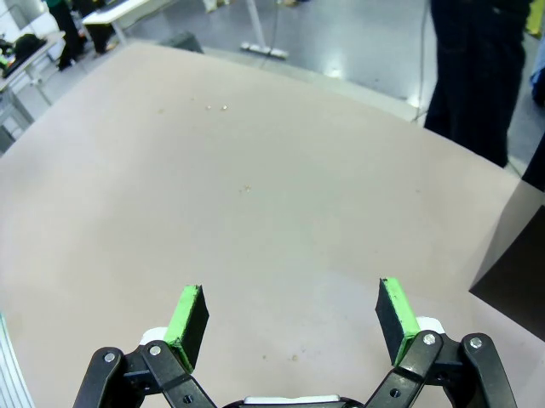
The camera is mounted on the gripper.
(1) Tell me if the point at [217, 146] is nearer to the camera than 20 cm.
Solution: Nope.
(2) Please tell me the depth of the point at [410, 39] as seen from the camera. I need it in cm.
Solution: 199.5 cm.
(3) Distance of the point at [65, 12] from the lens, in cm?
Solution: 287.2 cm.
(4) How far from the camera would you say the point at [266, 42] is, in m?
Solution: 2.325 m.
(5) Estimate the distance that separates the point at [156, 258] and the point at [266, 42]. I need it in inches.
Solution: 97.4 in.
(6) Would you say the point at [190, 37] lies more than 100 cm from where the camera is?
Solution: Yep.
